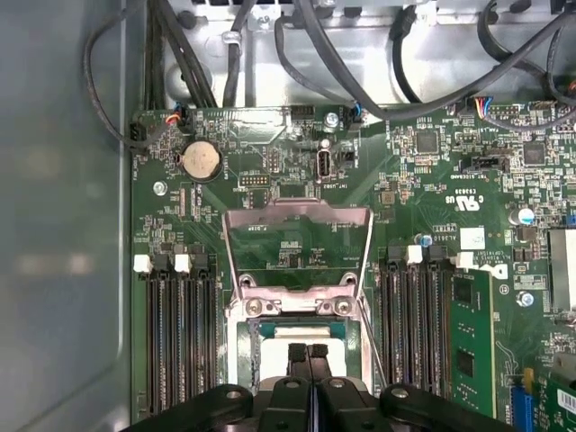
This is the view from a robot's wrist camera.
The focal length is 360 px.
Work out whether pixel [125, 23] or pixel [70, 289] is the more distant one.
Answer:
Pixel [125, 23] is the farther one.
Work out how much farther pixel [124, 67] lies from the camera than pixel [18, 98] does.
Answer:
Looks like 3.0 inches.
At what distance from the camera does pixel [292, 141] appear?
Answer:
7.7 inches, roughly.
